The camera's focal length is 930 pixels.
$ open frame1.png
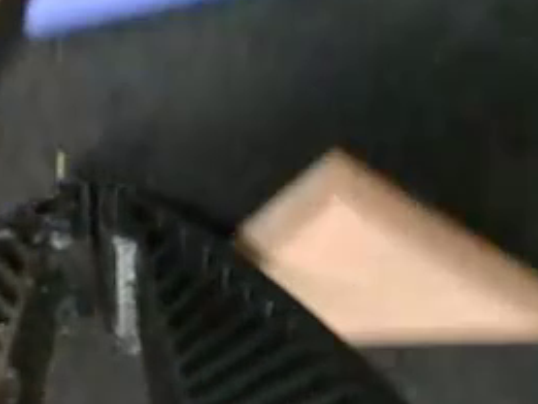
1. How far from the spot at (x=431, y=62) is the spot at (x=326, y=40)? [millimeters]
12 mm
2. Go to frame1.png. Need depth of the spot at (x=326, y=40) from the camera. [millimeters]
103 mm
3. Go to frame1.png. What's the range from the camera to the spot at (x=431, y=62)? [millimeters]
105 mm
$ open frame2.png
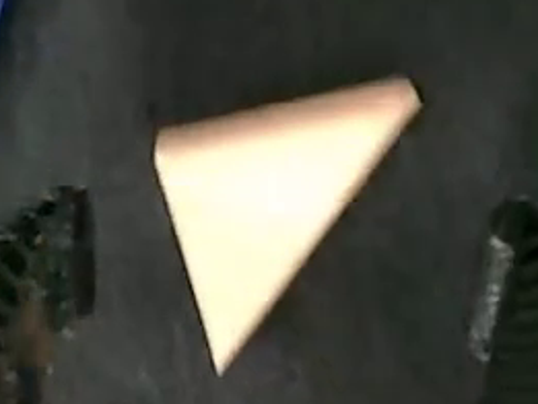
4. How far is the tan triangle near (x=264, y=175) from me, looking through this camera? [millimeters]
125 mm
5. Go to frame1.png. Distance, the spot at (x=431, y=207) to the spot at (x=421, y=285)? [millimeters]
10 mm
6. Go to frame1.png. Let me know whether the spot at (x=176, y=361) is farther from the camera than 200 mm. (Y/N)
N
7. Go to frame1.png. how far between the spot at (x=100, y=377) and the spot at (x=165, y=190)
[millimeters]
40 mm
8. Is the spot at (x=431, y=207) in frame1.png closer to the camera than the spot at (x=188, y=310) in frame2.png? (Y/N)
Y
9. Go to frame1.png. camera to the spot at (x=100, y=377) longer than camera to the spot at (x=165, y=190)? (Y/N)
Y
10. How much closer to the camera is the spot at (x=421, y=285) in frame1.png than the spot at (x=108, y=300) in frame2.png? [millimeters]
31 mm
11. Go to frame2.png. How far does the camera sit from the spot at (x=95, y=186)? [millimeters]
137 mm
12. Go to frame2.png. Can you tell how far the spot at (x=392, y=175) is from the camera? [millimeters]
136 mm
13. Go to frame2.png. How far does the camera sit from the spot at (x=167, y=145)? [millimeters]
127 mm
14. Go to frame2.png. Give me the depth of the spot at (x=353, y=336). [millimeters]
149 mm
